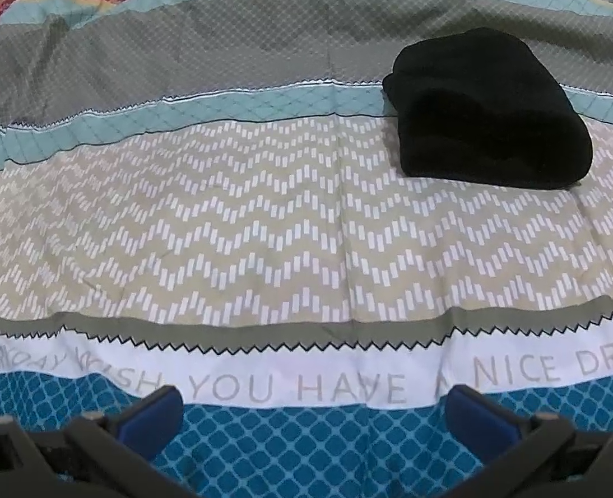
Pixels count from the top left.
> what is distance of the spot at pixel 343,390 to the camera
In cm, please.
23.9 centimeters
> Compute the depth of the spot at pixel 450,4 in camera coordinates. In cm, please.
55.5 centimeters
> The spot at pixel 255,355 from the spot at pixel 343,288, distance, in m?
0.078 meters
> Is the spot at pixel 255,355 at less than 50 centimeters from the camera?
Yes
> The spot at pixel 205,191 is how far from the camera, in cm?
37.7 centimeters
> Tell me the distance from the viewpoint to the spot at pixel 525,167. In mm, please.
340 millimeters
